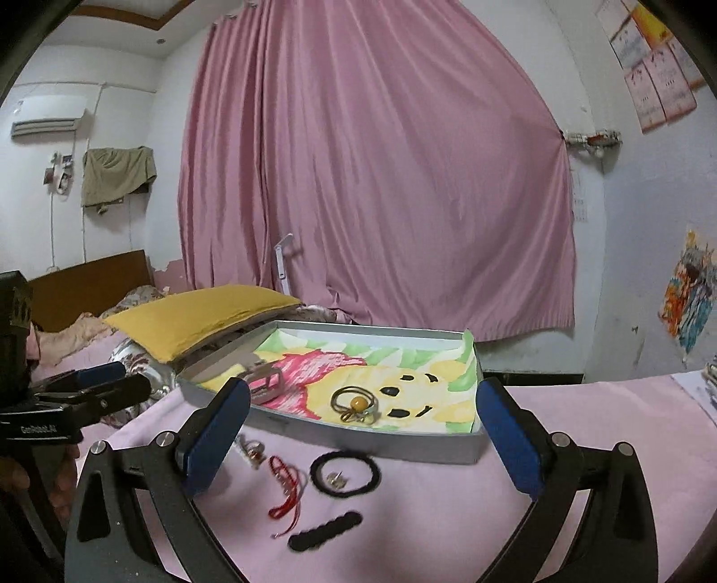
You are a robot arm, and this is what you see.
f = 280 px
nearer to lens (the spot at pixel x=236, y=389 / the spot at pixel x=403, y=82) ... The spot at pixel x=236, y=389
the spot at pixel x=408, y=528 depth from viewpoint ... 14.5 centimetres
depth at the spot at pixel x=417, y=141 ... 111.6 centimetres
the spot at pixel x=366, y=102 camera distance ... 112.8 centimetres
